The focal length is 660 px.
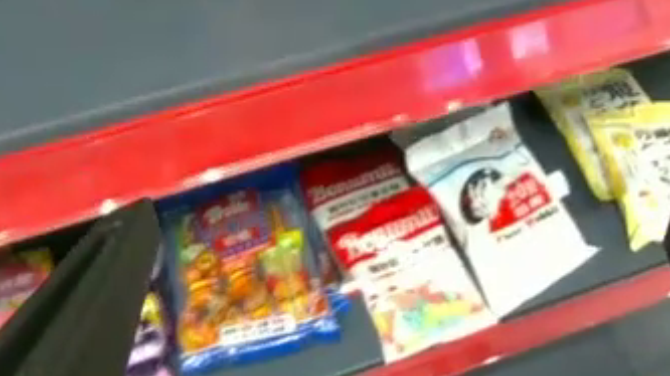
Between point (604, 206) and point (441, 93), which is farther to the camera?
point (604, 206)

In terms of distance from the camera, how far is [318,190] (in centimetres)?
77.7

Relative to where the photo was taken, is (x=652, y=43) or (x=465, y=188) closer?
(x=652, y=43)

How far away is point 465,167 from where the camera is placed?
2.387 ft

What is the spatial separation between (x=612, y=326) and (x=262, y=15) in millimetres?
934

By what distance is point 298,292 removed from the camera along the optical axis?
26.47 inches

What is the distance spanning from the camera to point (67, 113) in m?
0.318

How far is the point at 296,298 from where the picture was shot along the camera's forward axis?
66.7 centimetres

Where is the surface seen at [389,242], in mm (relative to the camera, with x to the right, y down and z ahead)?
(58, 58, 685)

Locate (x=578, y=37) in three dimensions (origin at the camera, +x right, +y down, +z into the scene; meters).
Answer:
(0.129, -0.079, 0.348)

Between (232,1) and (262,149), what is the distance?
8.7cm

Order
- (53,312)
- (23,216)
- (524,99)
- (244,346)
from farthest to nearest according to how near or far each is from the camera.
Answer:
(524,99), (244,346), (23,216), (53,312)

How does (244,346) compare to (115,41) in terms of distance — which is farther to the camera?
(244,346)

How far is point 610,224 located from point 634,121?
142 mm

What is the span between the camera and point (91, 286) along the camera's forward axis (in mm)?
101

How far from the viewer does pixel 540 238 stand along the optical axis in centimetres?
69.4

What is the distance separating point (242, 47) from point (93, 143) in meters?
0.086

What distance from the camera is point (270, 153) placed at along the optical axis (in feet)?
1.098

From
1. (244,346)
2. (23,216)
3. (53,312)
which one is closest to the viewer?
(53,312)

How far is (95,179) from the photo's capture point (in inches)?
12.61

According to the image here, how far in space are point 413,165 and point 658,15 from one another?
39.3 cm

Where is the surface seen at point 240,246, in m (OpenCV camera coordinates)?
(-0.101, 0.064, 0.707)
